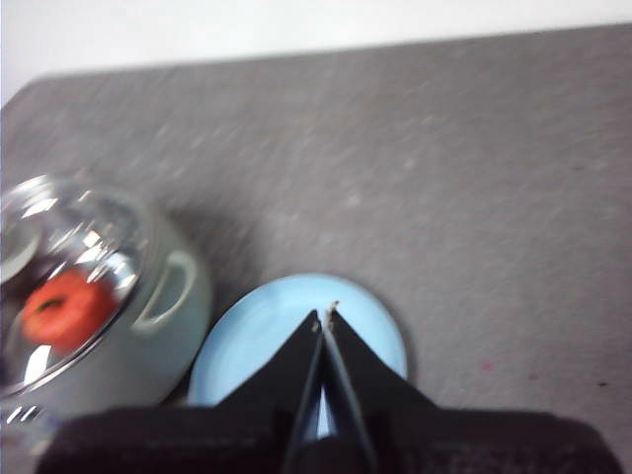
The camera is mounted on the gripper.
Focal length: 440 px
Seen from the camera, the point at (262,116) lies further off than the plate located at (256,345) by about 23 centimeters.
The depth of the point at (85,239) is 49 centimeters.
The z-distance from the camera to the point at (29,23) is 85 centimeters.
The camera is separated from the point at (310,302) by 46 centimeters.
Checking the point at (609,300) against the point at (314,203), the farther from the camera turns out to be the point at (314,203).
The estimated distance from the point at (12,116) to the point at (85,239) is 57 centimeters.
